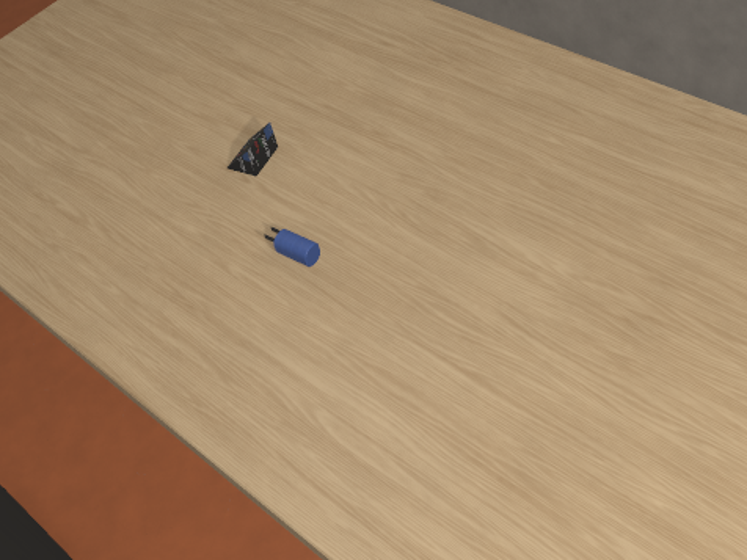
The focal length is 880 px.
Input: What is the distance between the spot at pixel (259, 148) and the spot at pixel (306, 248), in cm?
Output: 18.3 centimeters
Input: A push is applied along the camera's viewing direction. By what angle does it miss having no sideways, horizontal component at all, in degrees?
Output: 39°
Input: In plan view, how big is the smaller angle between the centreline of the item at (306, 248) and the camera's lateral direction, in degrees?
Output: 34°
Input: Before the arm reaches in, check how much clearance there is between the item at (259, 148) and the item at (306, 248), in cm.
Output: 11.2 centimeters
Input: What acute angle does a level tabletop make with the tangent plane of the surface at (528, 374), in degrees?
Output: 0°
